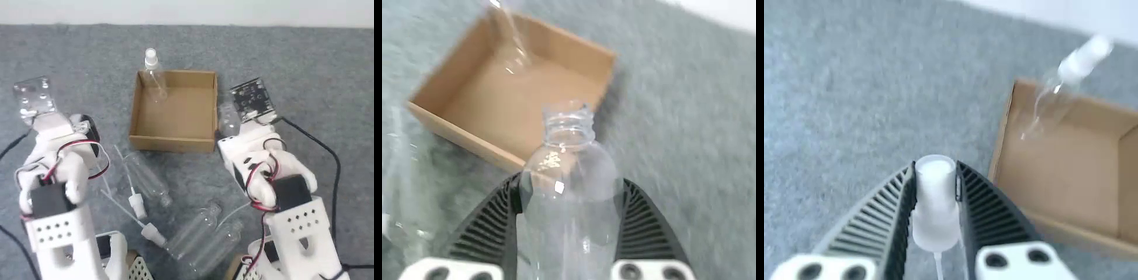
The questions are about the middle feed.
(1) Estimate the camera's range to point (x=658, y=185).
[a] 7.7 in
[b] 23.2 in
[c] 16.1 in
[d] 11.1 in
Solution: d
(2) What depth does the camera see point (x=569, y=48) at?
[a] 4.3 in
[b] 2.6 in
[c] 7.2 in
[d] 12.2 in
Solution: d
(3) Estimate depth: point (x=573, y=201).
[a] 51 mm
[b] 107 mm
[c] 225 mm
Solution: b
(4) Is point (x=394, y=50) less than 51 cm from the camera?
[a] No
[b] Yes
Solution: b
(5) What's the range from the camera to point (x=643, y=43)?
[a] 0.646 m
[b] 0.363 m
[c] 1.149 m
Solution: b
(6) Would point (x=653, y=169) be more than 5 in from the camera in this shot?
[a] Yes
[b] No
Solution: a
